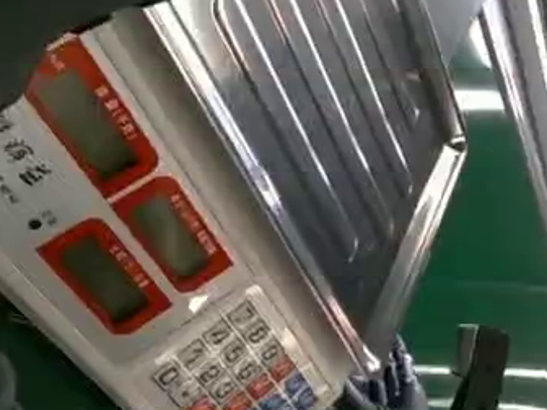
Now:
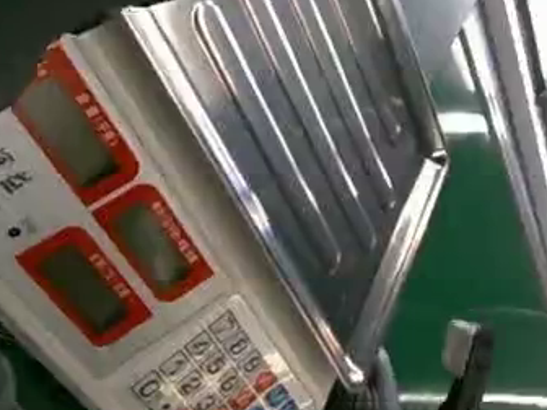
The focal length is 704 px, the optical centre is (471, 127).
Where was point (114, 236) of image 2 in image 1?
[133, 228]
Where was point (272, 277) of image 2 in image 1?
[291, 268]
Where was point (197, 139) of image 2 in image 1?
[216, 131]
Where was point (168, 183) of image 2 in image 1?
[187, 174]
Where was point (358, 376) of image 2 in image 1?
[375, 365]
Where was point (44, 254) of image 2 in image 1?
[65, 246]
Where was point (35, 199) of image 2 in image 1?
[54, 191]
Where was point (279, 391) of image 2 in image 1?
[296, 378]
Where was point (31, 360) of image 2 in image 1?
[53, 348]
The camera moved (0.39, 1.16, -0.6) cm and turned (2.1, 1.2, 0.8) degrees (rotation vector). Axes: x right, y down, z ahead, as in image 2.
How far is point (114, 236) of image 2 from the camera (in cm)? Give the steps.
In image 1: (133, 228)
Lens distortion: small
Corrected for the turn = (133, 228) rotated by (-2.1, -1.2, -0.8) degrees = (114, 261)
Parallax in y = 261 − 236 = 25 px
Pixels from centre = 261 − 127 = 134 px
Depth = (focal length × move down − pixels from centre × move ahead) ÷ parallax = (704 × 1.16 − 134 × (-0.6)) ÷ 25 = (816.64 − (-80.4)) ÷ 25 = 897.04 ÷ 25 = 35.9 cm
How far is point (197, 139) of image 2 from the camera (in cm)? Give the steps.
In image 1: (216, 131)
Lens distortion: small
Corrected for the turn = (216, 131) rotated by (-2.1, -1.2, -0.8) degrees = (199, 161)
Parallax in y = 161 − 139 = 22 px
Pixels from centre = 161 − 127 = 34 px
Depth = (focal length × move down − pixels from centre × move ahead) ÷ parallax = (704 × 1.16 − 34 × (-0.6)) ÷ 22 = (816.64 − (-20.4)) ÷ 22 = 837.04 ÷ 22 = 38.0 cm
